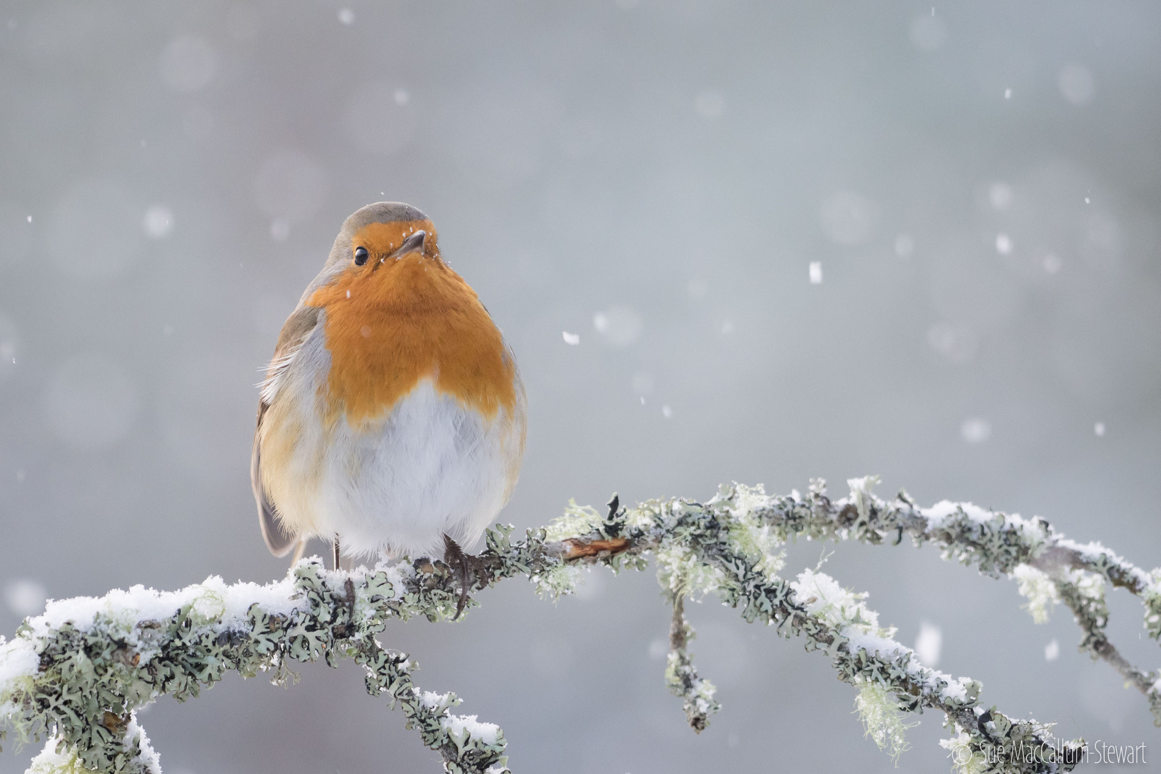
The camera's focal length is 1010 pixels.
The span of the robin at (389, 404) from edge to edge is 70 millimetres.
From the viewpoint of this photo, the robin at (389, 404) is 259 millimetres away.
